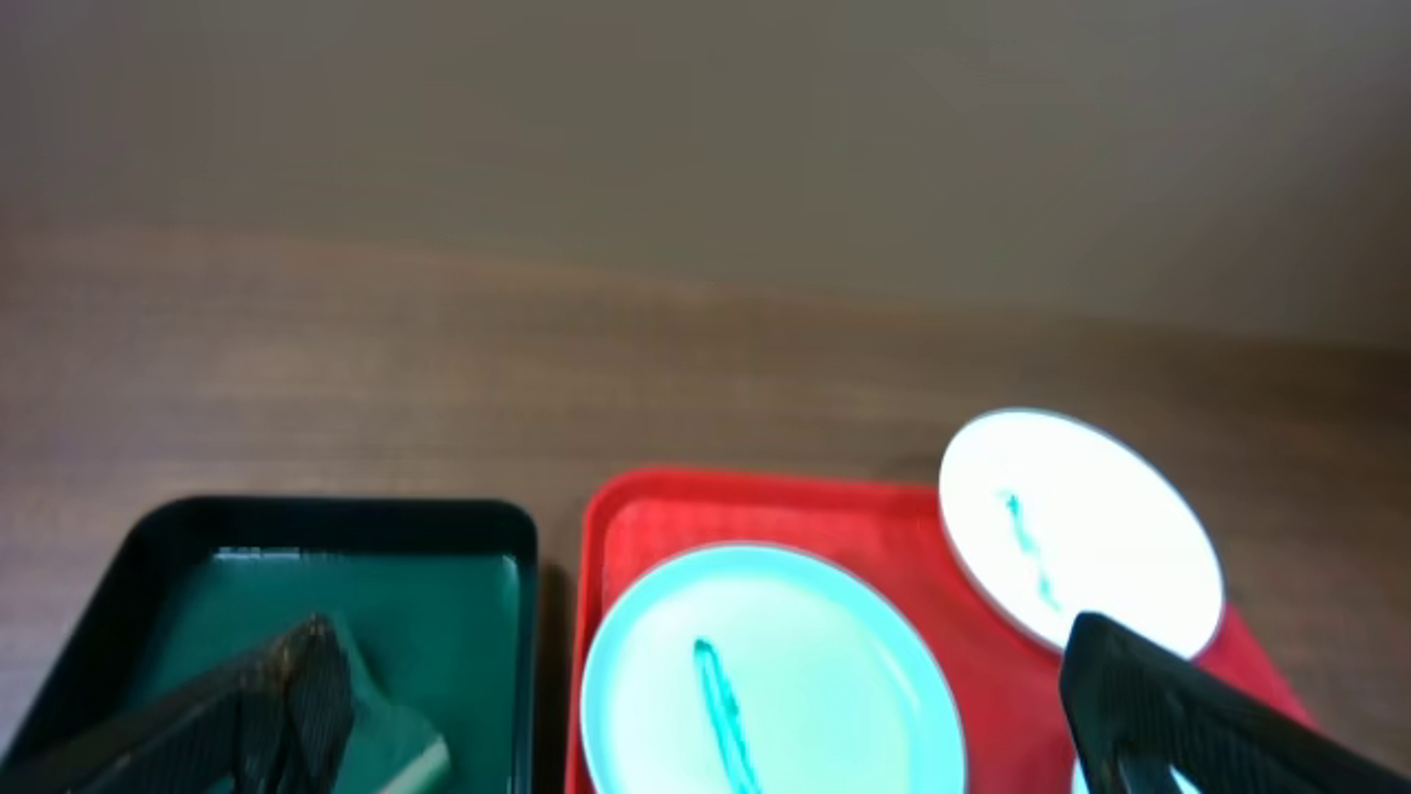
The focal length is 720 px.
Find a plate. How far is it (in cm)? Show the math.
Pixel: (766, 687)
Edge pixels: (585, 669), (938, 669)
Span in the image = 938 - 585 = 353 px
Physical span ≈ 18.1 cm
Depth = focal length * physical span / span in the image = 720 * 18.1 / 353 = 36.9 cm
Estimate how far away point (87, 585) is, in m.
0.34
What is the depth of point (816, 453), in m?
0.51
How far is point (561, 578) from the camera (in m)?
0.40
